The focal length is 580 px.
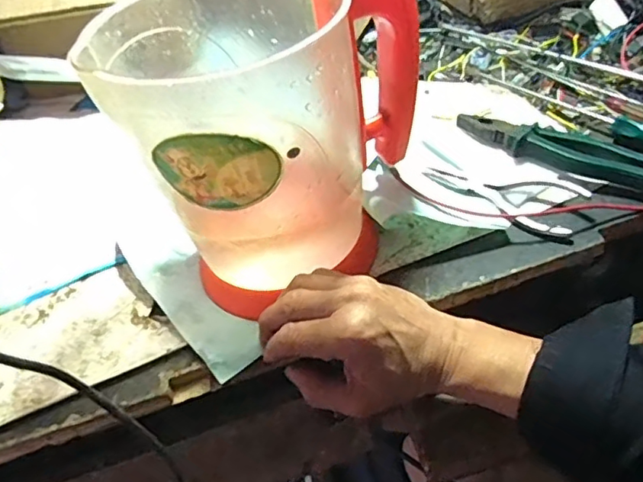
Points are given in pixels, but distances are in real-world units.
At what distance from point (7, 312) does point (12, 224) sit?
0.12 metres

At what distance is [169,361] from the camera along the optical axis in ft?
1.49

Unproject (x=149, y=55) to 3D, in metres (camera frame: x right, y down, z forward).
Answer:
(-0.126, -0.137, 0.440)

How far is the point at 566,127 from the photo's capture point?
573 mm

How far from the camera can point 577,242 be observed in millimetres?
461

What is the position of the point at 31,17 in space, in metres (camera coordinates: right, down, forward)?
(-0.307, -0.239, 0.647)

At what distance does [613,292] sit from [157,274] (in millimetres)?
459

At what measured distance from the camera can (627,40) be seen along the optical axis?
62.8 centimetres

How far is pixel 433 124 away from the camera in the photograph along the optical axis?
0.61 m

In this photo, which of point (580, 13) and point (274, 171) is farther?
point (580, 13)

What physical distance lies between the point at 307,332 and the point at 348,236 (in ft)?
0.32

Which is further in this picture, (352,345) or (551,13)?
(551,13)

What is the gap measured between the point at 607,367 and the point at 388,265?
191mm

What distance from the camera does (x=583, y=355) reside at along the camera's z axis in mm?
367

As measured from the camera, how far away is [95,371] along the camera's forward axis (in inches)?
18.10

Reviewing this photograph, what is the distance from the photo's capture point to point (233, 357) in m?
0.44

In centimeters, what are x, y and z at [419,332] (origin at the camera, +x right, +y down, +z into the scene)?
(6.9, 6.5, 40.0)

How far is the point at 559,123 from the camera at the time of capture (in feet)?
1.90

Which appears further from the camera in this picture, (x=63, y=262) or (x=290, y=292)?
(x=63, y=262)

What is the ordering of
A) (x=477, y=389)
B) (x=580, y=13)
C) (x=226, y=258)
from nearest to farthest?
1. (x=477, y=389)
2. (x=226, y=258)
3. (x=580, y=13)

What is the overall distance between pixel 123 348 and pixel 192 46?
0.24 meters

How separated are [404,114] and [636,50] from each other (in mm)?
346

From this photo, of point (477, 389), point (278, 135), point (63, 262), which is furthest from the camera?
point (63, 262)
